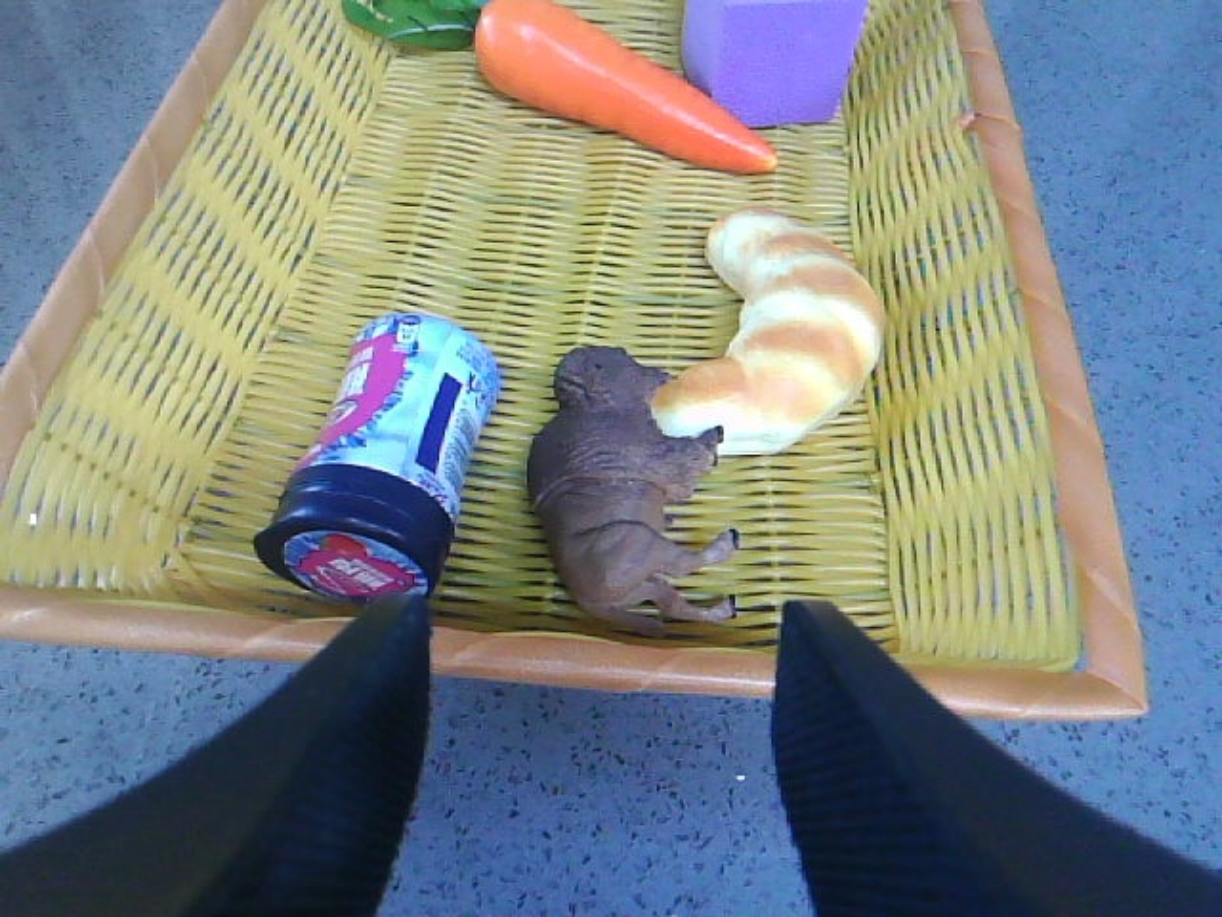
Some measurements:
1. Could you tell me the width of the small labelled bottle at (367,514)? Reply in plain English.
Edge to edge, the small labelled bottle at (367,514) spans 4.2 cm.
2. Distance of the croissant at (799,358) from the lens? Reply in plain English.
The croissant at (799,358) is at a depth of 30.3 cm.
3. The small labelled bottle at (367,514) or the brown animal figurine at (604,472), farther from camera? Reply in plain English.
Of the small labelled bottle at (367,514) and the brown animal figurine at (604,472), the one sitting further away is the brown animal figurine.
